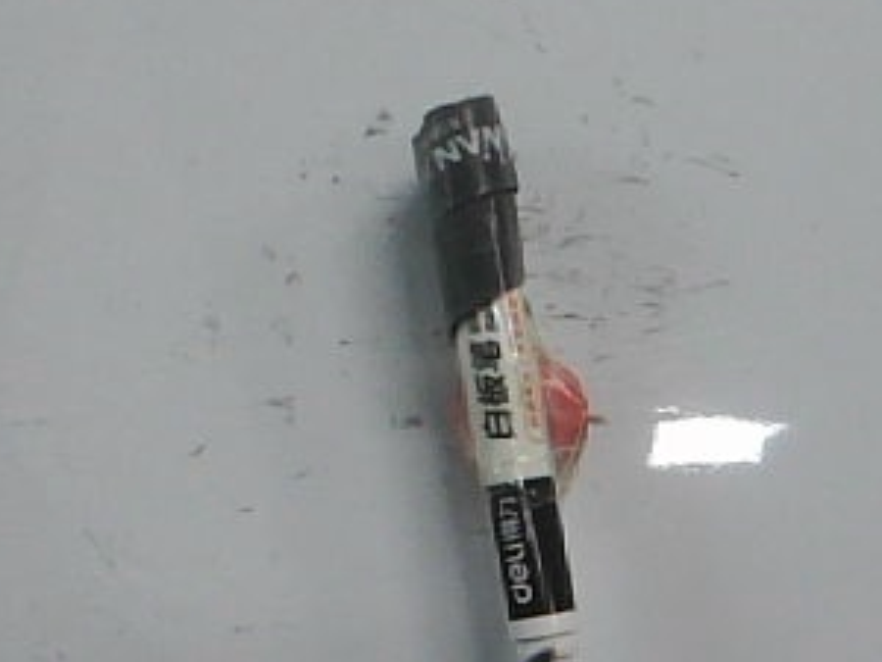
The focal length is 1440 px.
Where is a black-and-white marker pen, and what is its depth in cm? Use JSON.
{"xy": [463, 154], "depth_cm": 29.5}
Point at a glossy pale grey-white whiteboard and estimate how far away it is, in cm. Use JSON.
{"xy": [30, 566], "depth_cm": 31.9}
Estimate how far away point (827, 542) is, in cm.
31.6
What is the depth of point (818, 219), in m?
0.321
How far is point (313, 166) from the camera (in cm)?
32.4
